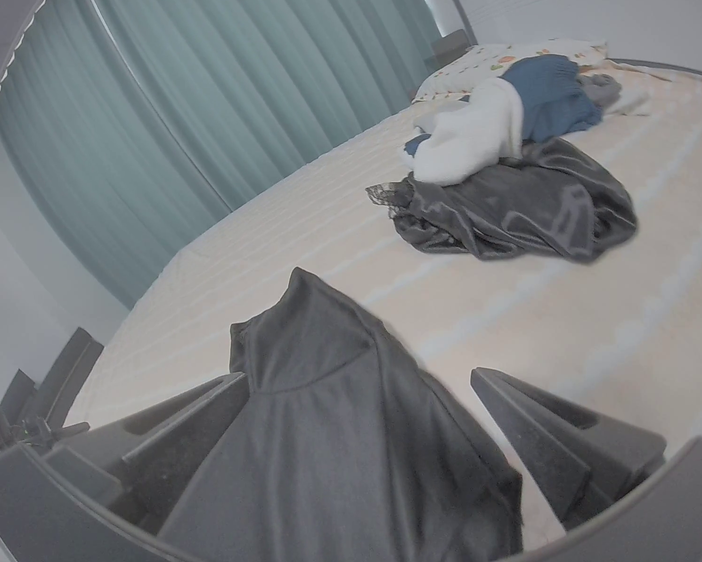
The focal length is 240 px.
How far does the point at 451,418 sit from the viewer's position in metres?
0.13

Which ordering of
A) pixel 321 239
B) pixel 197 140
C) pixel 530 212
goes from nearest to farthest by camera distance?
pixel 530 212, pixel 321 239, pixel 197 140

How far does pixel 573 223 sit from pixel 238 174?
63.85 inches

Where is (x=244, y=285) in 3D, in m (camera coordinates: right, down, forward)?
(-0.196, 0.012, 0.431)

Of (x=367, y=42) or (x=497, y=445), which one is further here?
(x=367, y=42)

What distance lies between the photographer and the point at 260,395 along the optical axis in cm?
21.5

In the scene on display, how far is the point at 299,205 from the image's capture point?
60.9cm

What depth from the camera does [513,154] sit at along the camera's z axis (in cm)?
21.0

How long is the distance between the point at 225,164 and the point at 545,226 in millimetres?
1628

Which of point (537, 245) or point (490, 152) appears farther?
point (490, 152)

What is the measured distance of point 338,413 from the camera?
17.1 centimetres

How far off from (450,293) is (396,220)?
0.12 meters

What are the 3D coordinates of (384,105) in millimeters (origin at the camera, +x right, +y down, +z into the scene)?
(197, -1020, 1209)

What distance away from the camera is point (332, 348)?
0.21 m

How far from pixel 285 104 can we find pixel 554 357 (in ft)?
5.08

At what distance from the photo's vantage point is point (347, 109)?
120.4 centimetres

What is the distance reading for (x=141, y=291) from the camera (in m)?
1.82

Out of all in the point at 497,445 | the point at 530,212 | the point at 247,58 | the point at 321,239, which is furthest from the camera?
the point at 247,58

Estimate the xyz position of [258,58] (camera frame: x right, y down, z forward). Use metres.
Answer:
(-0.519, -1.205, 0.967)

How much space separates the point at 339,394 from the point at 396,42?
5.486 ft

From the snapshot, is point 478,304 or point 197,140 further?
point 197,140

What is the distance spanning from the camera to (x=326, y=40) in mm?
951

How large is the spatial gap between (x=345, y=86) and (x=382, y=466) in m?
1.56
